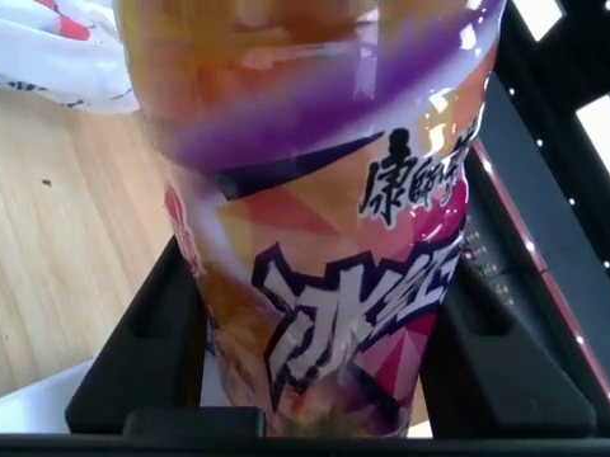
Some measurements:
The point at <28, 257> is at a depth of 19 cm.
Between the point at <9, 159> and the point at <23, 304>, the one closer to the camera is the point at <23, 304>.
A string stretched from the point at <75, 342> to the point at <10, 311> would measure 4 cm.
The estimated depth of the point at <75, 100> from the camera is 25 cm.
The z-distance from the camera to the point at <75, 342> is 19 cm.
